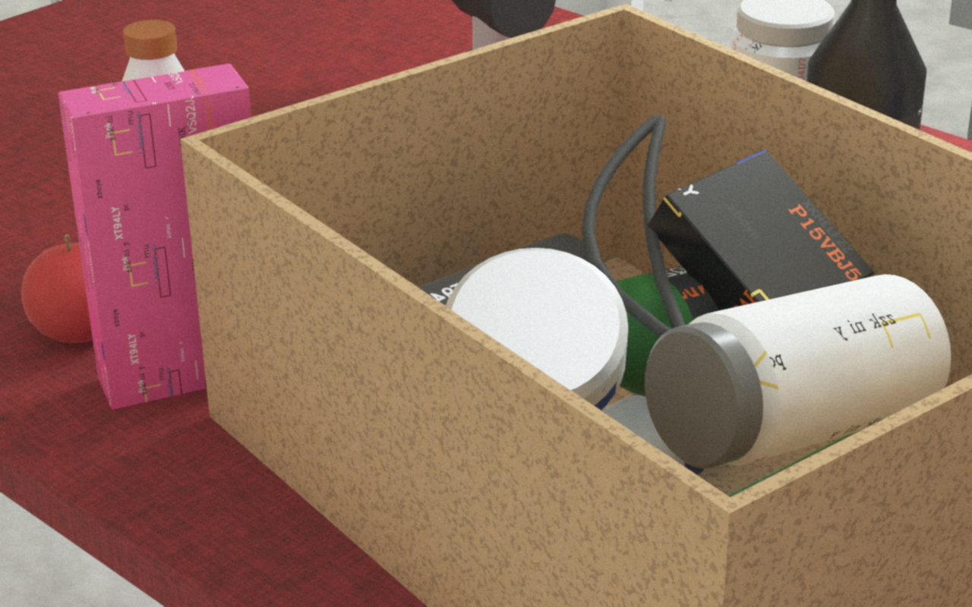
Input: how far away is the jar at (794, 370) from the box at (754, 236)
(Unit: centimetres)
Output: Estimated: 14.5 centimeters.
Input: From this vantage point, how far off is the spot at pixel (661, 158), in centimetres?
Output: It's roughly 109.4 centimeters from the lens.
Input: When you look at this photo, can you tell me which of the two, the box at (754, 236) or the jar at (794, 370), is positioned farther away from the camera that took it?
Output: The box is the farther one.
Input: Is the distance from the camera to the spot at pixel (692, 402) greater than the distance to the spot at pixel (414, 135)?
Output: No
